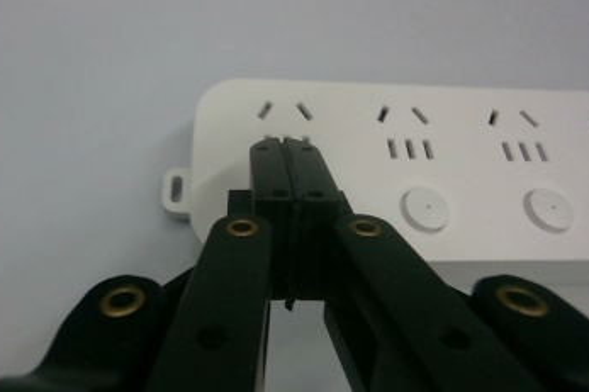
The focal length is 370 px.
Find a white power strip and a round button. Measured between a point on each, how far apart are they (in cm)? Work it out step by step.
White power strip: pixel (477, 167), depth ≈ 12.6 cm
Round button: pixel (425, 209), depth ≈ 11.6 cm
Gap across the image ≈ 2.7 cm
Depth gap = 12.6 - 11.6 = 1.0 cm
Straight-line distance = √(gap across the image² + depth gap²) = √(2.7² + 1.0²) = 2.9 cm
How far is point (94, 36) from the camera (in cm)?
18.0
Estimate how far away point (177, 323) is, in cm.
5.5
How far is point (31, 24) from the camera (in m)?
0.181
